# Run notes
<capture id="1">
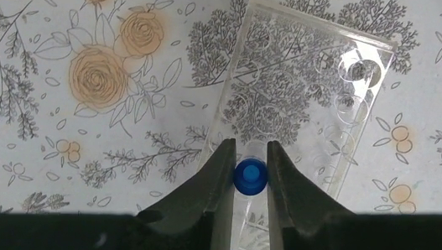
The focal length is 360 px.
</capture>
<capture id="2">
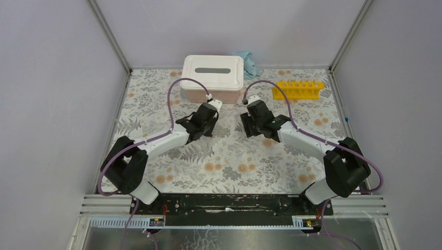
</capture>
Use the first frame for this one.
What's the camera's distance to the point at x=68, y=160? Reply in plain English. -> Somewhere near 24.8 centimeters.
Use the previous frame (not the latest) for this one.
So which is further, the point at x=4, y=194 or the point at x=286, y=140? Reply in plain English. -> The point at x=4, y=194, by depth.
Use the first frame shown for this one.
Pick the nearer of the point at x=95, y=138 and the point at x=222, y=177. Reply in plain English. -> The nearer one is the point at x=222, y=177.
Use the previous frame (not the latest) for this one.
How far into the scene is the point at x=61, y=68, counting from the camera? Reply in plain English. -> Around 23.7 centimeters.
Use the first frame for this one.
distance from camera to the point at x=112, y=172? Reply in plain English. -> Depth: 24.3 centimeters.
